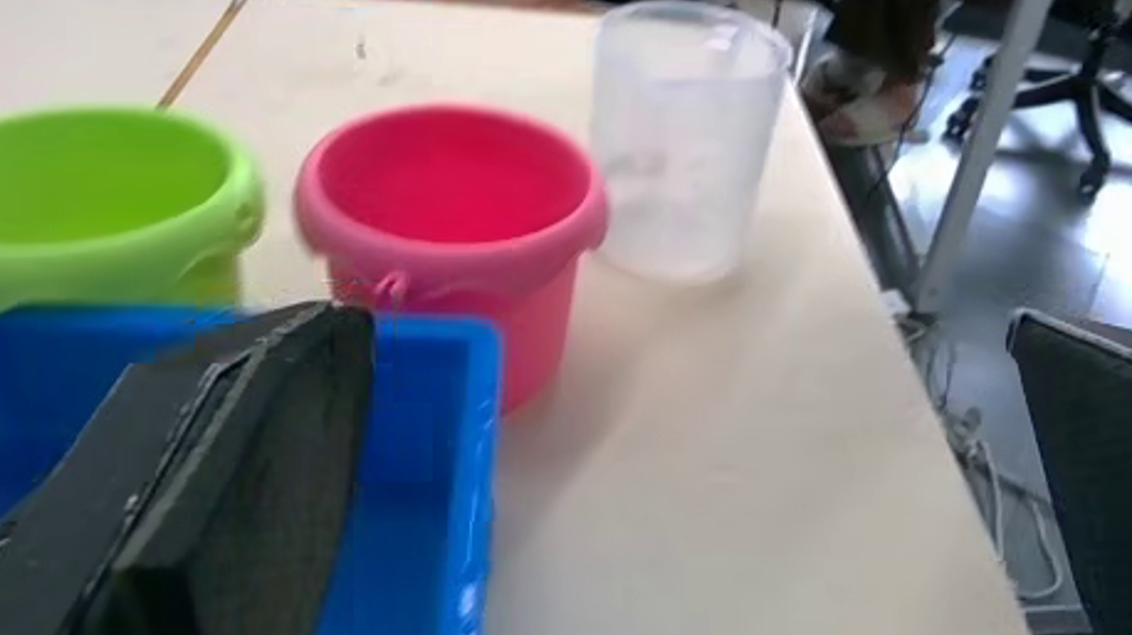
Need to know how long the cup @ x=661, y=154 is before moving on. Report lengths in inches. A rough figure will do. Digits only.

5

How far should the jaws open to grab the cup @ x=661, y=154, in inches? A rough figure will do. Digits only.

3

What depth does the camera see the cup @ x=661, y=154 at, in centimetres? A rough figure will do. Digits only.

43

